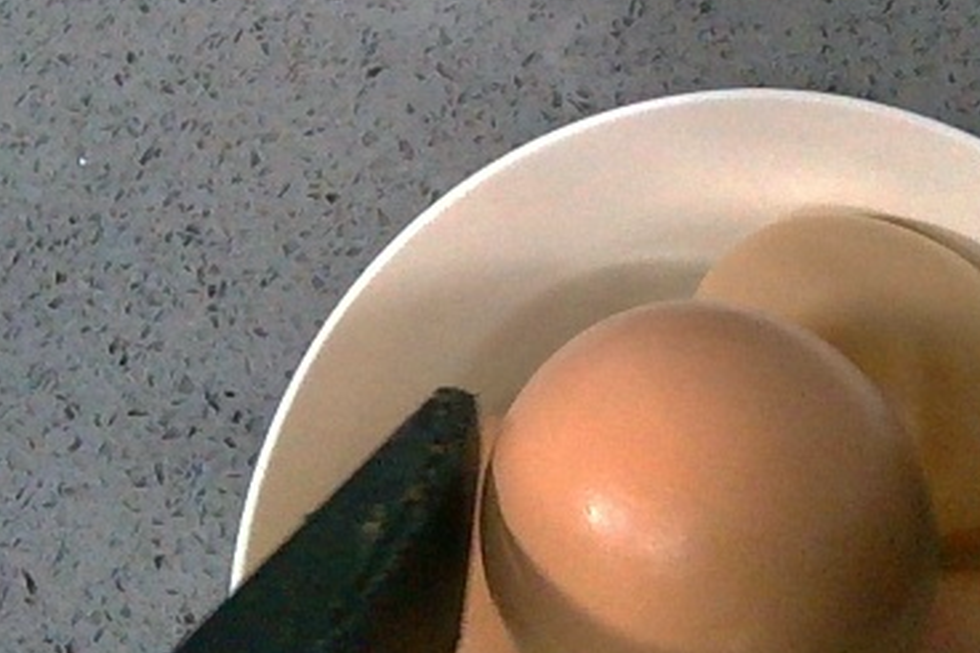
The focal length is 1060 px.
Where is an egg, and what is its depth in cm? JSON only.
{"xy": [712, 550], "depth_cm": 7.7}
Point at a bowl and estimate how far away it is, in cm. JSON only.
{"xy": [605, 217], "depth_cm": 14.9}
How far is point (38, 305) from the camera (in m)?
0.202
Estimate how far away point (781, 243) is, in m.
0.139
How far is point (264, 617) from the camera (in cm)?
6.8
